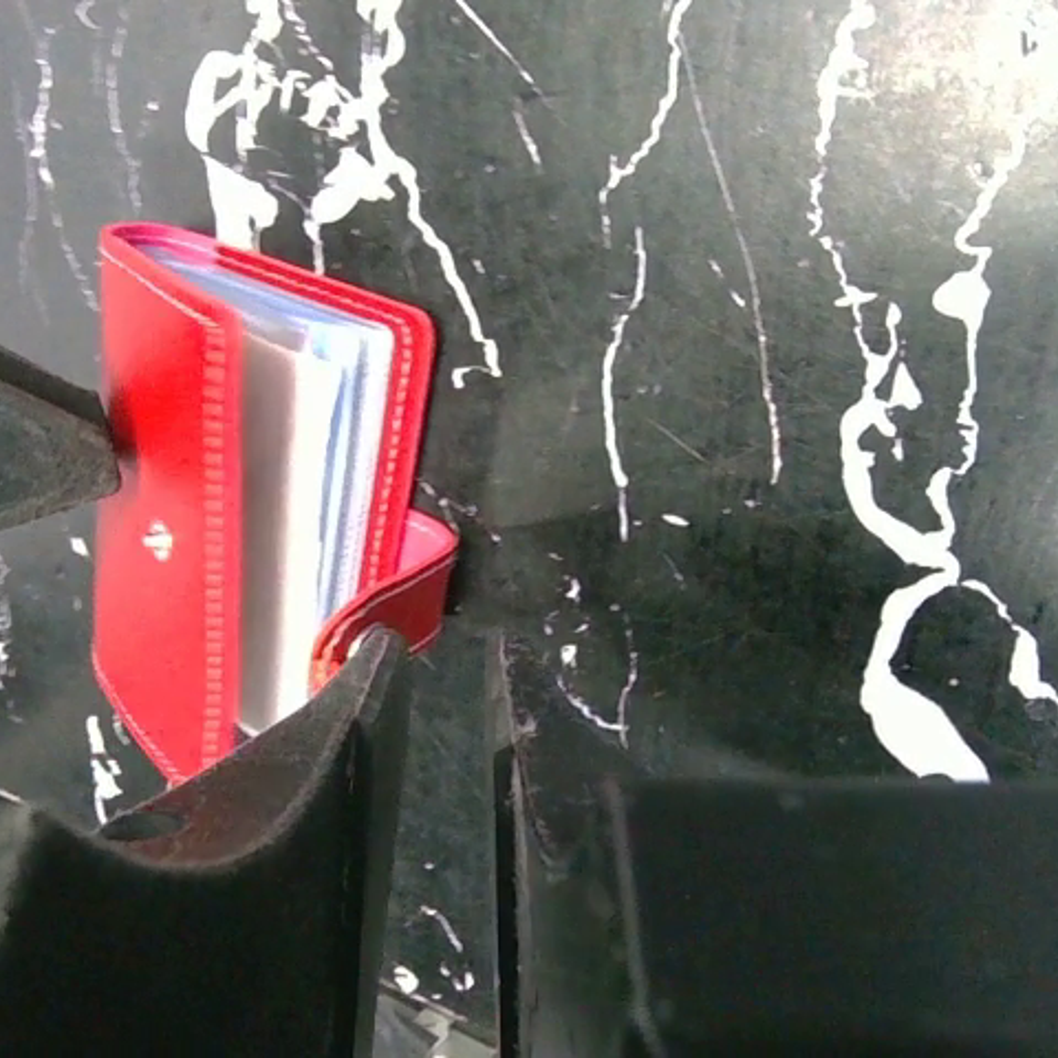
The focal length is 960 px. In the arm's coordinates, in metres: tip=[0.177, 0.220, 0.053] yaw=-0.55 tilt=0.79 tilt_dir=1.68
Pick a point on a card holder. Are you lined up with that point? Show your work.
Card holder: pixel (206, 307)
Where the gripper would land if lowered straight down: (563, 579)
Gap right in the image ~ -0.049 m
Gap up in the image ~ 0.052 m
Image right, in the arm's axes = (cos(yaw), sin(yaw)) = (cos(-0.55), sin(-0.55)) = (0.853, -0.523)
Image up, in the arm's axes = (-sin(yaw), cos(yaw)) = (0.523, 0.853)
Move = gap right * image right + gap up * image up = -0.049 * (0.853, -0.523) + 0.052 * (0.523, 0.853) = (-0.015, 0.070) m
Goal = tip + move = (0.177, 0.220) + (-0.015, 0.070) = (0.162, 0.290) m
Length of the move = sqrt((-0.015)**2 + 0.070**2) = 0.072 m
Lined up (within 0.02 m)? 0.072 >= 0.02, so no
